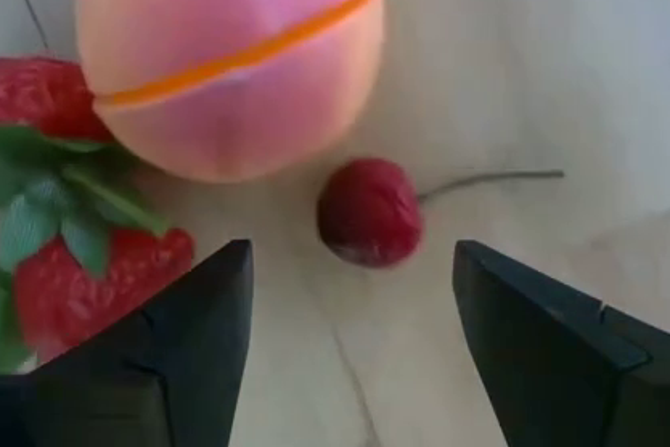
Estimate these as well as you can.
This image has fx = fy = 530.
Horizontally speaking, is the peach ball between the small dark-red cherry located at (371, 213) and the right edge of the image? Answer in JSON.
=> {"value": "no"}
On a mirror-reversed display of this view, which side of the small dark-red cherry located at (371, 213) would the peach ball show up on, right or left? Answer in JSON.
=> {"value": "right"}
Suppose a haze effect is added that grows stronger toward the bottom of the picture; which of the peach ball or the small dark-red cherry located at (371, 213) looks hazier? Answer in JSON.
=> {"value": "the small dark-red cherry"}
